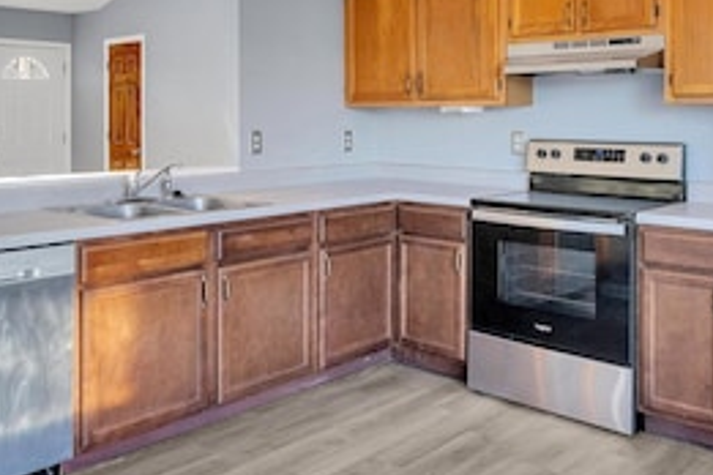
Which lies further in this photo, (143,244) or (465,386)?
(465,386)

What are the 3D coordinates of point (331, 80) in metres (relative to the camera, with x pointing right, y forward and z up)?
(-0.16, 4.64, 0.96)

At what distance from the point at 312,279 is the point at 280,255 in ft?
0.82

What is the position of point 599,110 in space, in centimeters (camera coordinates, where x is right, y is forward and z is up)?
(121, 401, 66)

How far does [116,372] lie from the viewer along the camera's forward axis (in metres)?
3.02

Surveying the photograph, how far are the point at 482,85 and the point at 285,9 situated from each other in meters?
1.17

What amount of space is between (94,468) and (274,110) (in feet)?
6.81

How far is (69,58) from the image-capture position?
8168 mm

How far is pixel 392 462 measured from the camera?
3.18m

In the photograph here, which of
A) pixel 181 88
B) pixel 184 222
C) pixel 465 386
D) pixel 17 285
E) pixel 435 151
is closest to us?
pixel 17 285

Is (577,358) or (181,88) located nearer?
(577,358)

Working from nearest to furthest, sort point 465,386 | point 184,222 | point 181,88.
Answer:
point 184,222
point 465,386
point 181,88

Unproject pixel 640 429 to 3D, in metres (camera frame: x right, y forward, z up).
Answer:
(1.16, 3.55, -0.77)

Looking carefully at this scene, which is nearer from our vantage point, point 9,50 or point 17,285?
point 17,285

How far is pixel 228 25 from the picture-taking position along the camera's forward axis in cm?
406

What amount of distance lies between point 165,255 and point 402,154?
6.97 feet

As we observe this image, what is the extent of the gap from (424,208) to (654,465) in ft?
4.89

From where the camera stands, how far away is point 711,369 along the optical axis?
3.29 meters

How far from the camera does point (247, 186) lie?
13.8 feet

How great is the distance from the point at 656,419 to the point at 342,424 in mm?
1290

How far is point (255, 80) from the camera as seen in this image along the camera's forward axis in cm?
415

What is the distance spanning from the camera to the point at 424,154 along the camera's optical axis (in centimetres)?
476

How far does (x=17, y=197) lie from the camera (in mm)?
3251
